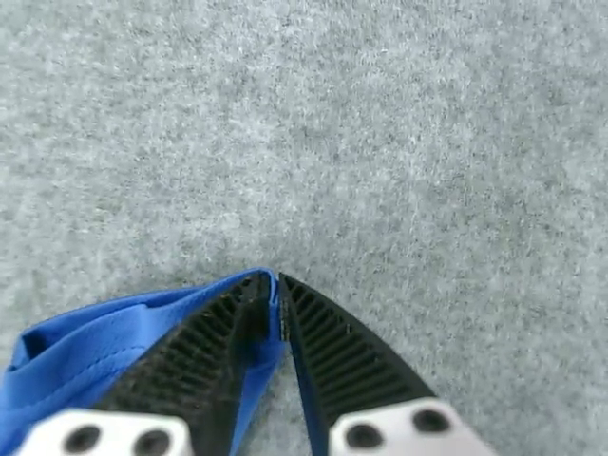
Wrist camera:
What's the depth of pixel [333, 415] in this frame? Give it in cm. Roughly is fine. 8 cm
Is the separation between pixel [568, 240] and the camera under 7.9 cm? no
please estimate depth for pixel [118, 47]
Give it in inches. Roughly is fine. 6 in
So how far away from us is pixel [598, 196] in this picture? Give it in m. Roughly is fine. 0.17 m
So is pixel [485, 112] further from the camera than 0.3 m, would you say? no
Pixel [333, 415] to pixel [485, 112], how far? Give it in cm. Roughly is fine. 13 cm
